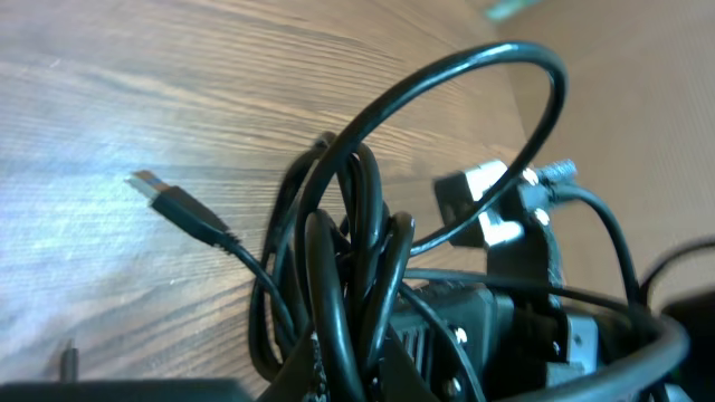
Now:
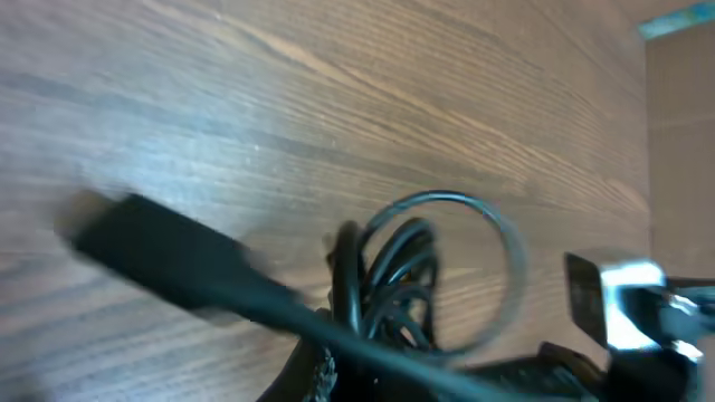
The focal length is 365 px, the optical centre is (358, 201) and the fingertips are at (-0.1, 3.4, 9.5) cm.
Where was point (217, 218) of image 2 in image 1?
[99, 252]
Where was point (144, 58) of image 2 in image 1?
out of view
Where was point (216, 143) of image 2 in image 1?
[78, 182]
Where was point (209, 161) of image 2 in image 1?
[75, 200]
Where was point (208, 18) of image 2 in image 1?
[42, 65]
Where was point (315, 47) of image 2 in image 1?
[168, 76]
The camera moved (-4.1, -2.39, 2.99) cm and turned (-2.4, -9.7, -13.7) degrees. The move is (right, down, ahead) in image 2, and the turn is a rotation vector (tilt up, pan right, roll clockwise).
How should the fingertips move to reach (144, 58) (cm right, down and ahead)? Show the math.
Match in image 1: out of view, so can't triangulate
Depth ≈ 20.9 cm
Right of the camera ≈ -12.4 cm
Down from the camera ≈ -8.3 cm
From the fingertips = (right, down, depth) - fingertips = (-12.4, -8.3, 20.9) - (-0.1, 3.4, 9.5) = (-12.3, -11.7, 11.4) cm
Between the fingers? no
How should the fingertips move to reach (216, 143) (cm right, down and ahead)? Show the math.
Match in image 1: (78, 182)
Lens distortion: small
With the camera's turn undone = (78, 182) rotated by (2.4, 9.7, 13.7) degrees = (176, 117)
Disparity in x = 176 - 216 = -40 px
Pixels from centre = 176 - 358 = -182 px
Depth = (focal length · move right - pixels from centre · move ahead) / disparity = (365 · (-4.1) - (-182) · 2.99) / (-40) = (-1496.5 - (-544.18)) / (-40) = -952.32 / (-40) = 23.8 cm
Right of the camera = (x - centre x) · depth / focal length = (216 - 358) · 23.8 / 365 = -9.3 cm
Down from the camera = (y - centre y) · depth / focal length = (143 - 201) · 23.8 / 365 = -3.8 cm
From the fingertips = (right, down, depth) - fingertips = (-9.3, -3.8, 23.8) - (-0.1, 3.4, 9.5) = (-9.2, -7.2, 14.3) cm
Between the fingers? no
